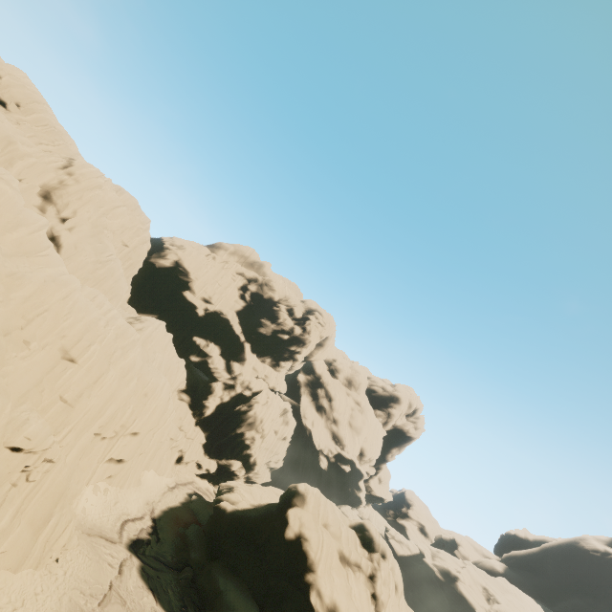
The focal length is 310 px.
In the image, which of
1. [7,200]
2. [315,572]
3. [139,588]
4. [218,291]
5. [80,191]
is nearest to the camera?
[7,200]

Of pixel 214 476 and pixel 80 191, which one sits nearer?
pixel 80 191

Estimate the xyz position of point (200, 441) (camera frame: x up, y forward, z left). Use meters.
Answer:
(-21.02, 47.53, 16.41)

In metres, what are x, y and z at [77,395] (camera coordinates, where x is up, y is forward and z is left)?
(-6.27, 21.45, 15.99)

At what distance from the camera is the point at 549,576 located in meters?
68.4

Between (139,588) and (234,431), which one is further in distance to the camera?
(234,431)

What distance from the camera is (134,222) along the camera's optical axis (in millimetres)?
49062

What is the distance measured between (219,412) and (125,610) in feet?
100

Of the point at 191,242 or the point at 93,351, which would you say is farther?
the point at 191,242

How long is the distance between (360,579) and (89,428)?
25.8 m

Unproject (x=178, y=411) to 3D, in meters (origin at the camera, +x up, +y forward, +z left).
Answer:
(-15.75, 45.62, 19.03)

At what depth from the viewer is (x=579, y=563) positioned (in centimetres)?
6506

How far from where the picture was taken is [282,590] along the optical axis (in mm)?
26297

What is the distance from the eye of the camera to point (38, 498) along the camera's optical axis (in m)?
18.9

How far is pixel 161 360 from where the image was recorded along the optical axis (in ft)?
135

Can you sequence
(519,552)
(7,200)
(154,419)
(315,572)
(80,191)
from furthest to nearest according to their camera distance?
(519,552) > (80,191) > (154,419) > (315,572) > (7,200)

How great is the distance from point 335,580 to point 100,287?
119 feet

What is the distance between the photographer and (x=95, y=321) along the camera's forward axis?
83.6ft

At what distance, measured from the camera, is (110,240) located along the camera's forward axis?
40.7 m

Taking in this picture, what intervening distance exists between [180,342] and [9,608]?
132 ft

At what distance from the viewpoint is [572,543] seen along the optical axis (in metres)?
70.1

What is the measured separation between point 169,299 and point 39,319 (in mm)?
35772

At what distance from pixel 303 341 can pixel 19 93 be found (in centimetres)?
5287
